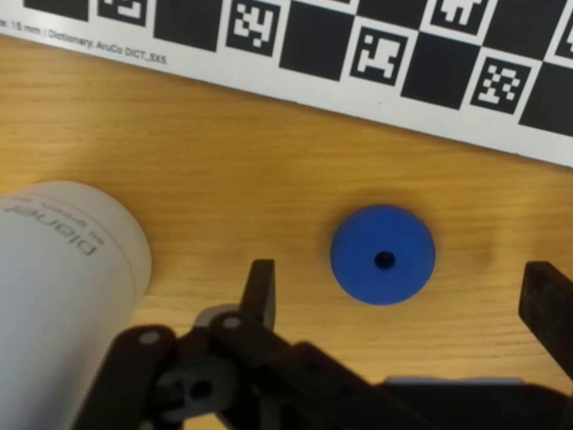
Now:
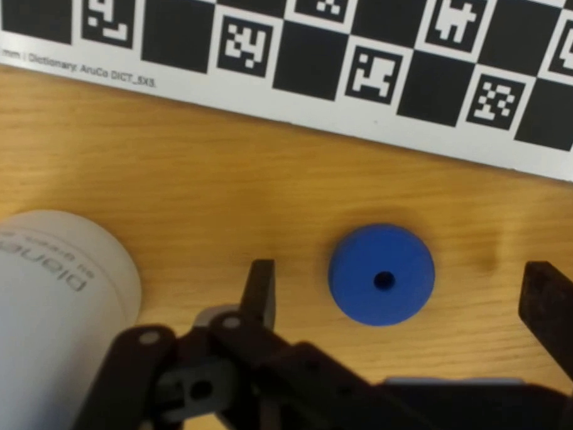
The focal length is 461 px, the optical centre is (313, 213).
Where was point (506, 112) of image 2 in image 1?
[510, 96]
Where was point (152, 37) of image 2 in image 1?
[164, 15]
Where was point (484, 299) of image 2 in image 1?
[485, 283]
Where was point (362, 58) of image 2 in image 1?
[368, 39]
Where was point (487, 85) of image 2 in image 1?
[492, 68]
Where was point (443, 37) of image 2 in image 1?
[448, 19]
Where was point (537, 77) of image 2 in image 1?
[543, 61]
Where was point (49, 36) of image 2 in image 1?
[67, 13]
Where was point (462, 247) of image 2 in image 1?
[464, 231]
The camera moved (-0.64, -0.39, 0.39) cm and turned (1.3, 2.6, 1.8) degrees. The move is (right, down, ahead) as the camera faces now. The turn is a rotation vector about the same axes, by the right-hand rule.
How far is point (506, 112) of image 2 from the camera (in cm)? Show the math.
Same point in image 1: (510, 96)
Lens distortion: small
Without the rotation = (510, 96) rotated by (-1.3, -2.6, -1.8) degrees = (481, 103)
Shift in x = 481 - 506 = -25 px
Pixels from centre = 481 - 313 = 168 px
Depth = (focal length * move right - pixels from centre * move ahead) / shift = (461 * (-0.64) - 168 * 0.39) / (-25) = (-295.04 - 65.52) / (-25) = -360.56 / (-25) = 14.4 cm
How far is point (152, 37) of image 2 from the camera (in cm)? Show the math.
Same point in image 1: (164, 15)
Lens distortion: small
Without the rotation = (164, 15) rotated by (-1.3, -2.6, -1.8) degrees = (136, 29)
Shift in x = 136 - 152 = -16 px
Pixels from centre = 136 - 313 = -177 px
Depth = (focal length * move right - pixels from centre * move ahead) / shift = (461 * (-0.64) - (-177) * 0.39) / (-16) = (-295.04 - (-69.03)) / (-16) = -226.01 / (-16) = 14.1 cm
